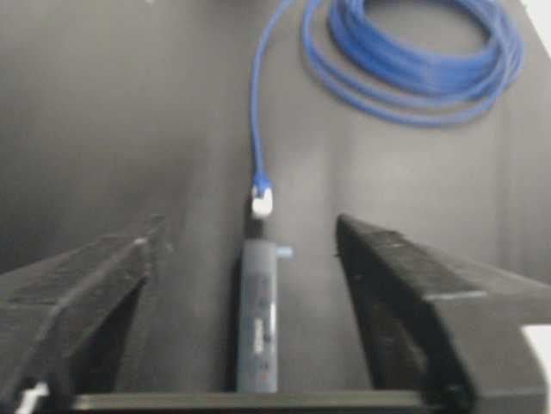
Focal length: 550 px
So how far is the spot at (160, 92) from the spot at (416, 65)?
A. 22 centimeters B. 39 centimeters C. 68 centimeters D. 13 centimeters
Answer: A. 22 centimeters
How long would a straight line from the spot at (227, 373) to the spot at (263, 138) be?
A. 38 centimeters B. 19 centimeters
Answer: B. 19 centimeters
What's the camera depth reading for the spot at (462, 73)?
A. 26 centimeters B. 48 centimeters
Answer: B. 48 centimeters
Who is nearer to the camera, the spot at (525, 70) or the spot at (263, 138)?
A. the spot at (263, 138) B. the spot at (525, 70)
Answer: A. the spot at (263, 138)
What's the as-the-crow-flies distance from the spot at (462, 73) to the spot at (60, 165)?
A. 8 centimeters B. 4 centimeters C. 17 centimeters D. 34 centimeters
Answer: D. 34 centimeters
